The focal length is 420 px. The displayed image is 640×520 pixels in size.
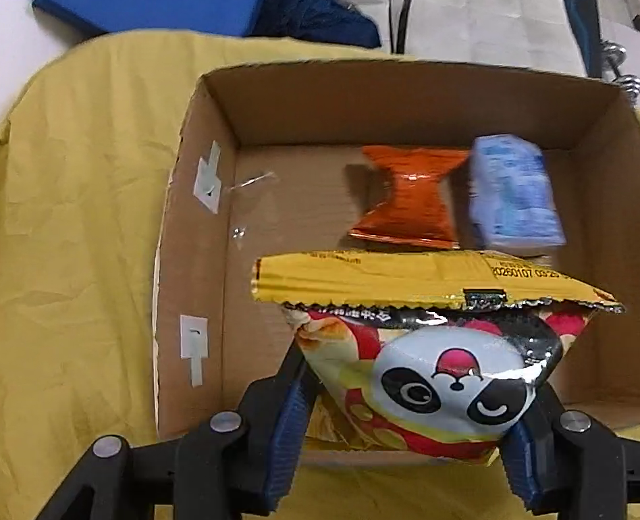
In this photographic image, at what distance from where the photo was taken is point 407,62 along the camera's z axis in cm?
25.1

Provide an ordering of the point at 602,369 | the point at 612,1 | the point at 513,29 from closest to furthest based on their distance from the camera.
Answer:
the point at 602,369
the point at 513,29
the point at 612,1

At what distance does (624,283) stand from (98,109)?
531 mm

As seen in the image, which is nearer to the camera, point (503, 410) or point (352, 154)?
point (503, 410)

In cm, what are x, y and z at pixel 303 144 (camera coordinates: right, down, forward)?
(-1.6, -10.1, 34.9)

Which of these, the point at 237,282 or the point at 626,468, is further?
the point at 237,282

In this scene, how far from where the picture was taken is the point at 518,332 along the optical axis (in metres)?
0.072

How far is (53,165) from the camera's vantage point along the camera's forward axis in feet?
1.181

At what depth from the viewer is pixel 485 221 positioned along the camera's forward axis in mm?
291

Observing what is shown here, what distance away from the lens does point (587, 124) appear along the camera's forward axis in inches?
10.90

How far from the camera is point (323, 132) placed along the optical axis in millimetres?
331

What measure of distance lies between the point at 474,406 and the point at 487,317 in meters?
0.019

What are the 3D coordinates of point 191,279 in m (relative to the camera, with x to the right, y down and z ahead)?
(-0.092, 0.014, 0.278)

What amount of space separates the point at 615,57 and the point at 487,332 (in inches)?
65.38

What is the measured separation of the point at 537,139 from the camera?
12.17 inches

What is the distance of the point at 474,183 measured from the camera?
0.992 feet

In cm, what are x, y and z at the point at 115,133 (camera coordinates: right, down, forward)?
(-22.0, -12.5, 37.4)

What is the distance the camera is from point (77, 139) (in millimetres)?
370

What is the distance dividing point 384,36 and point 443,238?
0.645 meters

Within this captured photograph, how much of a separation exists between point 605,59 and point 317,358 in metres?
1.658

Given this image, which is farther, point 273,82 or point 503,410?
point 273,82

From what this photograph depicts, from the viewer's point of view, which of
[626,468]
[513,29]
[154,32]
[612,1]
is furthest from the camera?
[612,1]

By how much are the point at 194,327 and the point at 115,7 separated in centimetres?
48.0
